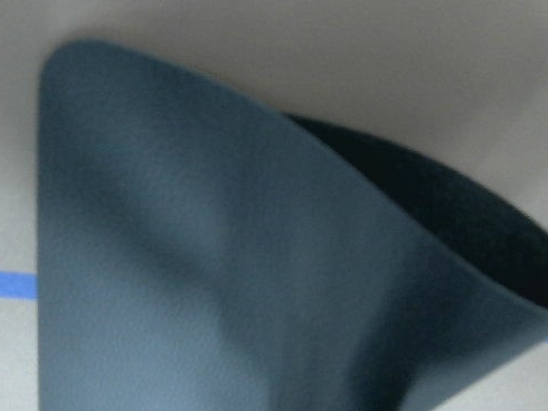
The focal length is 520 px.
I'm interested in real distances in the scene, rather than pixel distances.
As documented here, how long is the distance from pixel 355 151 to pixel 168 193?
0.135ft

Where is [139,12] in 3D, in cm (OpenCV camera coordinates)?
(-2.4, -3.5, 9.3)

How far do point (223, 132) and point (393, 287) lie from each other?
4.6cm

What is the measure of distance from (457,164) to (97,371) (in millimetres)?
115

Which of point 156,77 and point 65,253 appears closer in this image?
point 156,77

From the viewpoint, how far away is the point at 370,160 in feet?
0.36

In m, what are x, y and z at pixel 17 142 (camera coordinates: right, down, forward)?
(-0.055, -0.014, 0.110)

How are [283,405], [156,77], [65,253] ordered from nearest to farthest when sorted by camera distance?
[156,77] < [65,253] < [283,405]

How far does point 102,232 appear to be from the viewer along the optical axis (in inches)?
4.66

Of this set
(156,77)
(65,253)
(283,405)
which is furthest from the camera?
(283,405)

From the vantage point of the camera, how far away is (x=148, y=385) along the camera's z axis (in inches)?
6.02

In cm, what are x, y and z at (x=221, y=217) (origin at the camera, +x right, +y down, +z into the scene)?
(-1.2, 0.3, 11.5)

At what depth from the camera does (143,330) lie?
0.14 m

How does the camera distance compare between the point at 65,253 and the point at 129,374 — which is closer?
the point at 65,253

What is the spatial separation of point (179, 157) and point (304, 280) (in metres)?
0.04

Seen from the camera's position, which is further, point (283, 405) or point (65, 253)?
point (283, 405)

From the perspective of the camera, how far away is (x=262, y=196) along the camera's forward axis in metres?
0.11

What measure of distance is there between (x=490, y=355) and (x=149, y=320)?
8.3cm

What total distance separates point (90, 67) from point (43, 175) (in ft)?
0.09

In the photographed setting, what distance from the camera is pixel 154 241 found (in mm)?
119

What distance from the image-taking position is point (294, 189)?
0.354ft

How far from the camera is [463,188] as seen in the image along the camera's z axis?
11.3 cm

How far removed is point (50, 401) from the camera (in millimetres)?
162
